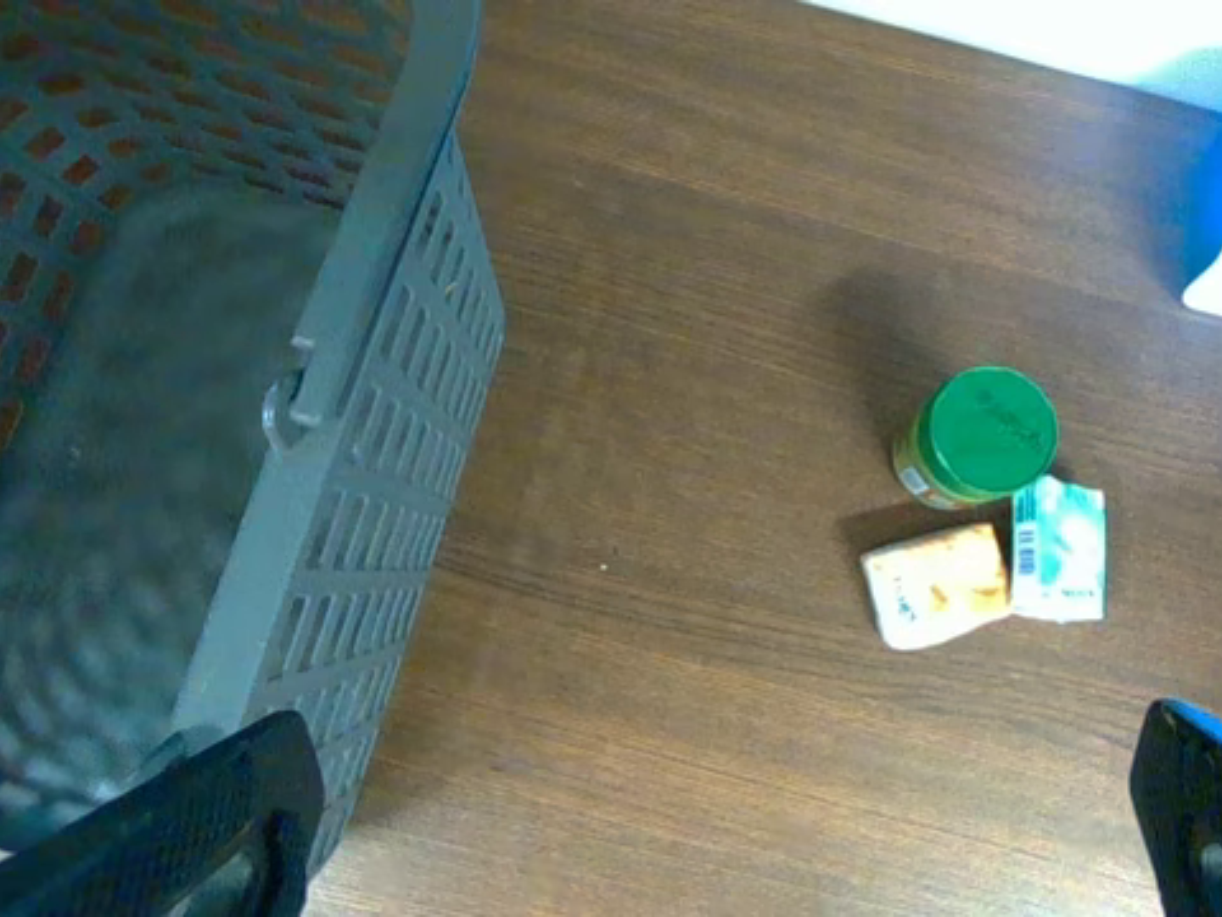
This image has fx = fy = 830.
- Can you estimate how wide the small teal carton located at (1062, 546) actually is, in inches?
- 2.1 inches
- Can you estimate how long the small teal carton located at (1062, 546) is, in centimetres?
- 7.9 centimetres
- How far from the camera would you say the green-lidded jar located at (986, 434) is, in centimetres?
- 42.1 centimetres
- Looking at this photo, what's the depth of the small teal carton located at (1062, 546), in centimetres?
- 45.6 centimetres
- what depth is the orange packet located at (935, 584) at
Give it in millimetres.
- 464 millimetres
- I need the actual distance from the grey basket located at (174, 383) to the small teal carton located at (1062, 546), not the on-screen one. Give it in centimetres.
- 51.5 centimetres
